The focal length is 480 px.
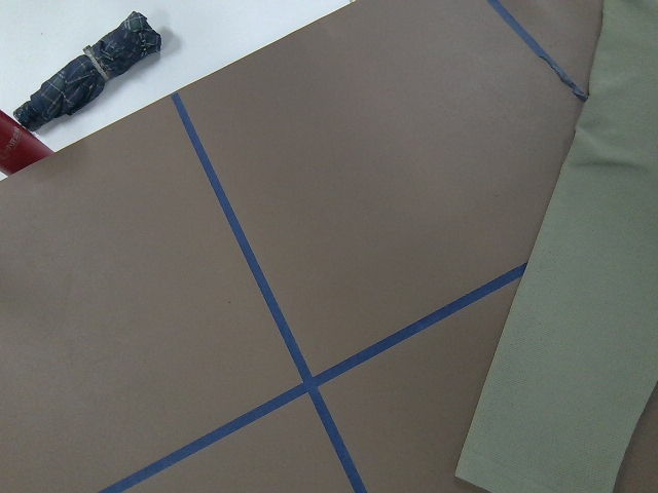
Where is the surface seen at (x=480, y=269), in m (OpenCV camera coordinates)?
(0.150, 0.020, 0.475)

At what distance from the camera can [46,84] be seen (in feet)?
2.36

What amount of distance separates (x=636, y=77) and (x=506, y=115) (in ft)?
0.48

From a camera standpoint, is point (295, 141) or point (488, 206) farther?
point (295, 141)

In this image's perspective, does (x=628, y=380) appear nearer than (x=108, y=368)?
Yes

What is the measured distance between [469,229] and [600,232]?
0.13 meters

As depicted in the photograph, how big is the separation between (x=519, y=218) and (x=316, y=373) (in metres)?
0.26

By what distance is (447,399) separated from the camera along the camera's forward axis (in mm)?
438

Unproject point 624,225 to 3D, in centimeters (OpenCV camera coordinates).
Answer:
(29.1, -2.4, 47.0)

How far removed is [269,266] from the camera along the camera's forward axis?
507 millimetres

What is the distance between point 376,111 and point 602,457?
0.41m

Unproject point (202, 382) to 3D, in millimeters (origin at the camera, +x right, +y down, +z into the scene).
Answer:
(-126, 132, 474)

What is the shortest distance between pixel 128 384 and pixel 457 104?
1.526 ft

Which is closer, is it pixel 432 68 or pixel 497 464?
pixel 497 464

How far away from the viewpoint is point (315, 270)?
0.50 metres

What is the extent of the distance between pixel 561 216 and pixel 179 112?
0.46 m

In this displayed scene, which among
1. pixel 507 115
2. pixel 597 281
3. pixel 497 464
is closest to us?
pixel 497 464

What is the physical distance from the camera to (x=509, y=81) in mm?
544

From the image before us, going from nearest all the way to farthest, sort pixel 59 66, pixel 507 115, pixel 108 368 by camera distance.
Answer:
1. pixel 108 368
2. pixel 507 115
3. pixel 59 66

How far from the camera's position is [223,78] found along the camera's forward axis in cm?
60.2

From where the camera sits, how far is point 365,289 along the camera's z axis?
1.590 feet

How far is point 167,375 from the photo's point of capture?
48.1 cm

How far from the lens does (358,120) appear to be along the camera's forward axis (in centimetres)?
55.4
